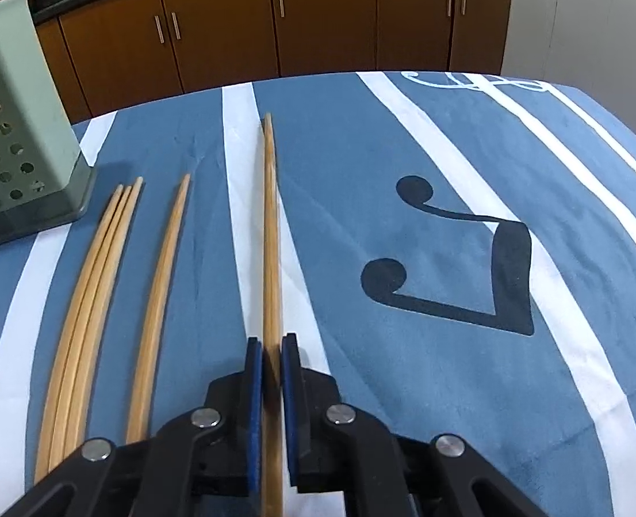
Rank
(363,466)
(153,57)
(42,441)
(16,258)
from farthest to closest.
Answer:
(153,57), (16,258), (42,441), (363,466)

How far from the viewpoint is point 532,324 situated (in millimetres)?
138

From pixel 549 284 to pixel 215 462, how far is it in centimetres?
16.8

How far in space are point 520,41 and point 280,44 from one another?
1.175m

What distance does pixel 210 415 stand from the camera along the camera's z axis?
0.247 ft

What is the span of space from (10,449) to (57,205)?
0.145 m

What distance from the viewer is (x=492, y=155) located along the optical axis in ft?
0.746

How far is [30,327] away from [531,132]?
1.272 ft

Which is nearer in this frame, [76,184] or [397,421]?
[397,421]

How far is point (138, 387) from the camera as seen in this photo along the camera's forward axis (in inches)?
4.54

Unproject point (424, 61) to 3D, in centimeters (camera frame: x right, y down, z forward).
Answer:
(50.7, -87.6, 137.2)

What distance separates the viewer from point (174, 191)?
0.195m

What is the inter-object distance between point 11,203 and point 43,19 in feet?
4.001

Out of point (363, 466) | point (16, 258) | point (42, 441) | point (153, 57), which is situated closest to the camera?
point (363, 466)

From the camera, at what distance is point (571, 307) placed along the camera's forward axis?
143 mm

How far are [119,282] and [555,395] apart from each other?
205 mm

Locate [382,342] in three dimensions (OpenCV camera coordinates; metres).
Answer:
(0.025, 0.033, 0.134)

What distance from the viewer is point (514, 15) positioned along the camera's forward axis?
1218mm

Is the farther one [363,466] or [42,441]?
[42,441]

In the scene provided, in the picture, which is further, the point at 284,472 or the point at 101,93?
the point at 101,93

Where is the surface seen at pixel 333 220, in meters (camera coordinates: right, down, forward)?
(0.008, -0.019, 0.179)

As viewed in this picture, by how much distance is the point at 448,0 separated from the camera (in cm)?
115.1

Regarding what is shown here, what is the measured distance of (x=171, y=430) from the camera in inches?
2.66
